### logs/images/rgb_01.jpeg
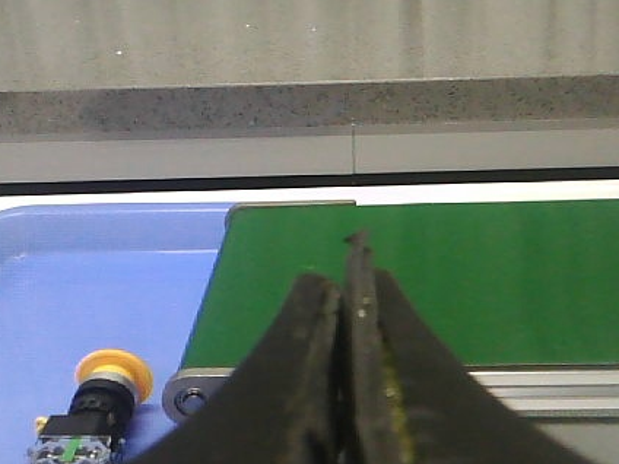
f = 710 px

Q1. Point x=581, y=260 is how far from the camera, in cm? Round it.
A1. 37 centimeters, roughly.

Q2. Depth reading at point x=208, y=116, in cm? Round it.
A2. Approximately 60 centimeters.

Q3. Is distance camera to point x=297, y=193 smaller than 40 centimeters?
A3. No

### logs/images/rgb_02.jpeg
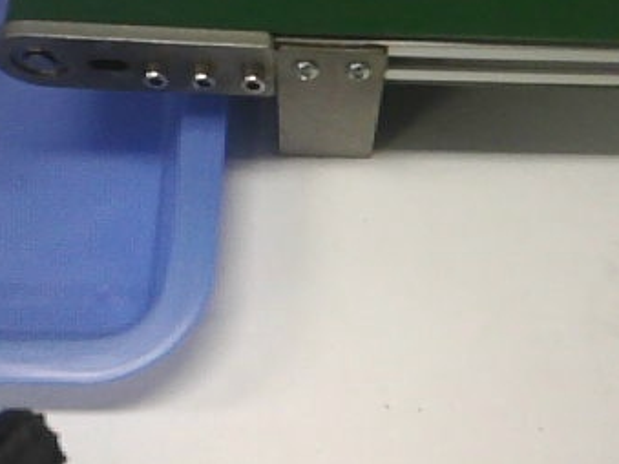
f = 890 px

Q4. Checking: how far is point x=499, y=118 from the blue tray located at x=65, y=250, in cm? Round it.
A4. Just about 17 centimeters.

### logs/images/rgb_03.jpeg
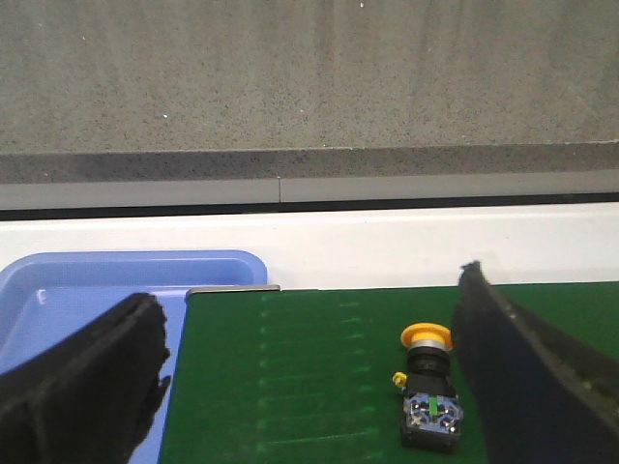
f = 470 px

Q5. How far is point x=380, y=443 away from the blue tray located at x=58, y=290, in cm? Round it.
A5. My estimate is 35 centimeters.

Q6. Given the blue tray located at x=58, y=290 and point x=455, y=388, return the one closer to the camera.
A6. Closer: point x=455, y=388

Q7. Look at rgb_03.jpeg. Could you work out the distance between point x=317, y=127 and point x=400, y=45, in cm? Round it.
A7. Somewhere around 26 centimeters.

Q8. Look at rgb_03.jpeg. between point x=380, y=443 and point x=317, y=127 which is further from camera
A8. Point x=317, y=127 is the more distant one.

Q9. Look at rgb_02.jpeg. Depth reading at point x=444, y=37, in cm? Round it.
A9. It's about 27 centimeters away.

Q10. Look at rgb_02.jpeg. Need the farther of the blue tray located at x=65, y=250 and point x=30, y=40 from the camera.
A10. That's the blue tray located at x=65, y=250.

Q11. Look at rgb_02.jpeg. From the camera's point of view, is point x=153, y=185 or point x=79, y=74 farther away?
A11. Point x=153, y=185, by depth.

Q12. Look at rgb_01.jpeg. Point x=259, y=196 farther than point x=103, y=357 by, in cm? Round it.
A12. 23 centimeters behind.

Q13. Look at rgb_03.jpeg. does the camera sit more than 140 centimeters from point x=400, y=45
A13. No

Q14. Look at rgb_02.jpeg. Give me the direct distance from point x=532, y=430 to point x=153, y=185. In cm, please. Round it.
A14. Estimated: 16 centimeters.

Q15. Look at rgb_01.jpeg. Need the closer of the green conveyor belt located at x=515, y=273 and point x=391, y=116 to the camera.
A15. The green conveyor belt located at x=515, y=273 is closer to the camera.

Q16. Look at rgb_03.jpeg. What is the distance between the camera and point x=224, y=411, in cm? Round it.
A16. Estimated at 33 centimeters.

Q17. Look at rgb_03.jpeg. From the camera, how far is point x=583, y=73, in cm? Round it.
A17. 64 centimeters from the camera.

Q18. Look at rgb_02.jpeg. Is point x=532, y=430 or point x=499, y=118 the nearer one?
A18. Closer: point x=532, y=430

